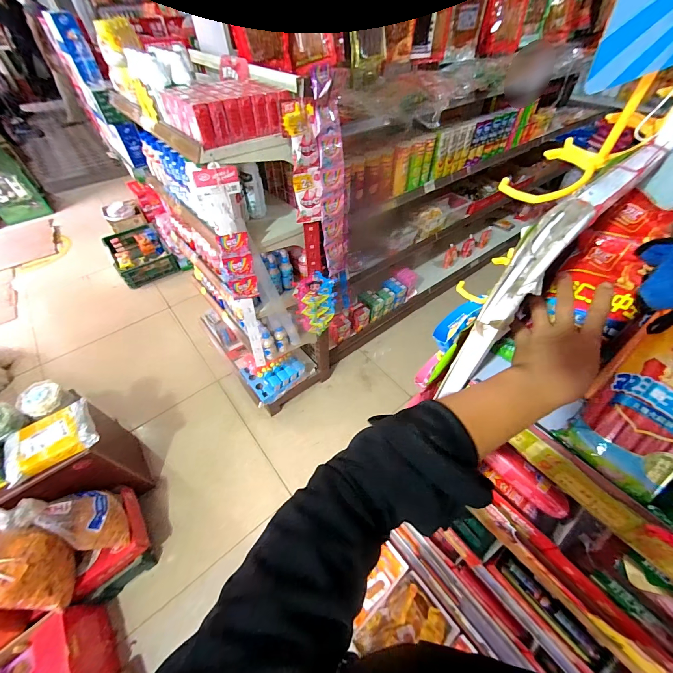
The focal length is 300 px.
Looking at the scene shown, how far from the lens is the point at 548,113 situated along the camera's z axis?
66.81 inches

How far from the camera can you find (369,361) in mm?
1881

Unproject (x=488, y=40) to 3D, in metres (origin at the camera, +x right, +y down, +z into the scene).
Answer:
(0.678, -1.320, 1.335)

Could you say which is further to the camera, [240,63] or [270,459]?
[270,459]

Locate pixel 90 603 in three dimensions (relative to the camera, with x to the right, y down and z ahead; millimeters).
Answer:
(-888, 961, 1081)

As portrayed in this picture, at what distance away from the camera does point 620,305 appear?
0.34 meters

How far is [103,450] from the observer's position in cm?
116.5

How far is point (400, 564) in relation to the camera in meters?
1.04

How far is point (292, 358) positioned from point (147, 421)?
91.1cm

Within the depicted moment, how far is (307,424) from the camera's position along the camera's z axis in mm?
1608

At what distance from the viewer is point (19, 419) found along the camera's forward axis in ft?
3.51

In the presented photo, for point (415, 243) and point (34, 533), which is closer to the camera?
point (34, 533)

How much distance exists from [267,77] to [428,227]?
107.6 cm

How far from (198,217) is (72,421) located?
0.82 metres

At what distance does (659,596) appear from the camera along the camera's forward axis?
35.9 centimetres

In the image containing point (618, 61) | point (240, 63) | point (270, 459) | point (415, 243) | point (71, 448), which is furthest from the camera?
point (415, 243)

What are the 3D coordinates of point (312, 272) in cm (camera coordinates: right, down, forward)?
(-8.6, -22.9, 106.5)

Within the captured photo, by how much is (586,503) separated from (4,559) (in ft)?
4.72

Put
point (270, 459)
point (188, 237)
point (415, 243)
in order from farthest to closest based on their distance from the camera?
point (415, 243) > point (270, 459) > point (188, 237)

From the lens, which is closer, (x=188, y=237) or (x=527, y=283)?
(x=527, y=283)

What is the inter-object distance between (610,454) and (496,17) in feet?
6.04

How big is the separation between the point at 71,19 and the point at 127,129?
0.44 meters

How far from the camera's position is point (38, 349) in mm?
1950
